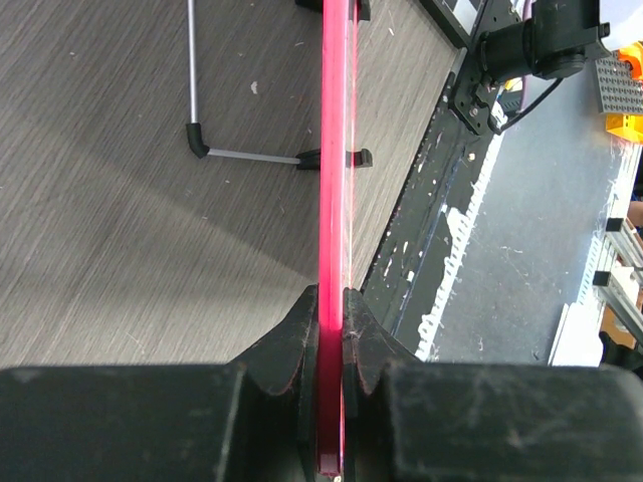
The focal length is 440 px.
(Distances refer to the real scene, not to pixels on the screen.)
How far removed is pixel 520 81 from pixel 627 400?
67.1 centimetres

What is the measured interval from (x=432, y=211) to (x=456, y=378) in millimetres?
484

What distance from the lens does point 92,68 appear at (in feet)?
0.956

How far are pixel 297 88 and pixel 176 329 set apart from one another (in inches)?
8.97

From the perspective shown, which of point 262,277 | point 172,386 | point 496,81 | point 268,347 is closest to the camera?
point 172,386

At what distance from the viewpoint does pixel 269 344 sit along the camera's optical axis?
92mm

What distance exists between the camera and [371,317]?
0.112 metres

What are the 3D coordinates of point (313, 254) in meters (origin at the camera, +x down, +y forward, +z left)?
(0.013, 0.401, 0.006)

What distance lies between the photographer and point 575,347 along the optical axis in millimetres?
727

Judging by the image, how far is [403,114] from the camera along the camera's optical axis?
0.469m

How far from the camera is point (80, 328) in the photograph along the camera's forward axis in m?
0.291

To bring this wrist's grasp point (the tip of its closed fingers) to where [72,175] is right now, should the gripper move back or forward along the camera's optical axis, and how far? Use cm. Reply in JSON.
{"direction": "forward", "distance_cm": 13.7}

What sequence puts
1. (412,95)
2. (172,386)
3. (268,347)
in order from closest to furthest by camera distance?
1. (172,386)
2. (268,347)
3. (412,95)

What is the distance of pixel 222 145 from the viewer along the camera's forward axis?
1.137 ft

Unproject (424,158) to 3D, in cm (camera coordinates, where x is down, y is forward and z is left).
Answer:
(-9.4, 49.0, -11.8)

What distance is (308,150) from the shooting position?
0.395 metres

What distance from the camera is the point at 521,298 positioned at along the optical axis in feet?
2.057

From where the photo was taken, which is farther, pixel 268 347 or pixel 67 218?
pixel 67 218

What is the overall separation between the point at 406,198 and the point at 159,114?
0.874ft

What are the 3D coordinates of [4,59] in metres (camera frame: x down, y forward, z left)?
(-0.108, 0.264, 0.189)

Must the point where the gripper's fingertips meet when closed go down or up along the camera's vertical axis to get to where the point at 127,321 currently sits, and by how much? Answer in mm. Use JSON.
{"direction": "down", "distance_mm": 38}

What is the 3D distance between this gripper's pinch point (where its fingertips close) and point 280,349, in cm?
6.1

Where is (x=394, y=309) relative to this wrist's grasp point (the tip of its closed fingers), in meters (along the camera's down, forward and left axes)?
(0.055, 0.317, -0.076)

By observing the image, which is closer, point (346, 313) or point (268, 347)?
point (268, 347)

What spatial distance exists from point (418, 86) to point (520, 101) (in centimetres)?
21.1

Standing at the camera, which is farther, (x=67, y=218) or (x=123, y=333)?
(x=123, y=333)
